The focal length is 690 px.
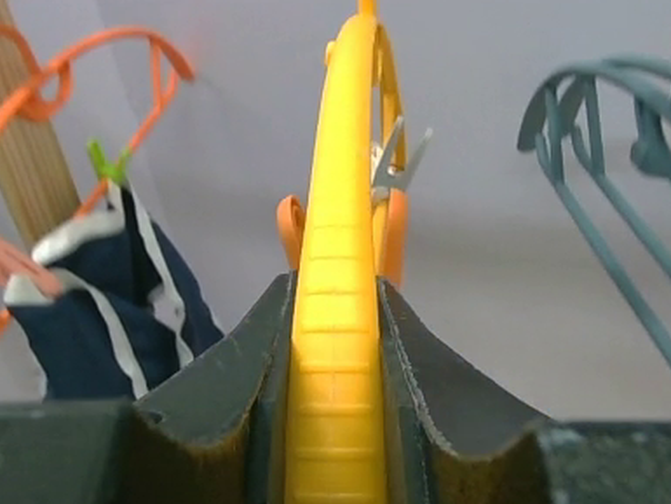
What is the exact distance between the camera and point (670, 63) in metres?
0.391

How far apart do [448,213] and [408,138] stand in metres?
0.070

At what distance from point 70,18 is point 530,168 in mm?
426

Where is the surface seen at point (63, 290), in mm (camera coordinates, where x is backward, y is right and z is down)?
(-436, -172, 24)

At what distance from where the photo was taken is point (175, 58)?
0.575 meters

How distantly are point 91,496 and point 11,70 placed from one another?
45.7cm

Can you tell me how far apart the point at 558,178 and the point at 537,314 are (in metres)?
0.131

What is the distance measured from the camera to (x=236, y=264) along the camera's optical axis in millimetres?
749

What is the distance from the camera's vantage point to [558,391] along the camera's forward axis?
1.947ft

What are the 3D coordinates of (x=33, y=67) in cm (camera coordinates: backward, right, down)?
(-41.5, -18.6, -11.4)

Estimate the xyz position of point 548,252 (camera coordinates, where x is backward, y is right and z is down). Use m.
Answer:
(-0.517, 0.160, 0.000)

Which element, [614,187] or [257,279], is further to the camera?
[257,279]

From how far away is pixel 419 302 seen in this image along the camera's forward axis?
625mm

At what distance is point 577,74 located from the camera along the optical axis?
0.406m

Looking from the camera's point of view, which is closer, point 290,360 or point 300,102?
point 290,360

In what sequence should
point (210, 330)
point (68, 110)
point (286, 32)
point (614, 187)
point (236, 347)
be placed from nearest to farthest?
point (236, 347), point (614, 187), point (286, 32), point (210, 330), point (68, 110)

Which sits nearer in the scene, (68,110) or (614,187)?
(614,187)

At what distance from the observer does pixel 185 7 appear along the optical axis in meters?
0.575

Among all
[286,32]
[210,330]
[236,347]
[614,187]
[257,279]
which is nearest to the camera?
[236,347]

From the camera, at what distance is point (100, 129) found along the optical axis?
66.7cm

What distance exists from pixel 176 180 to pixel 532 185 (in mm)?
386

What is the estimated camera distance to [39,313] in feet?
1.371

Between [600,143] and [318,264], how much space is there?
358mm
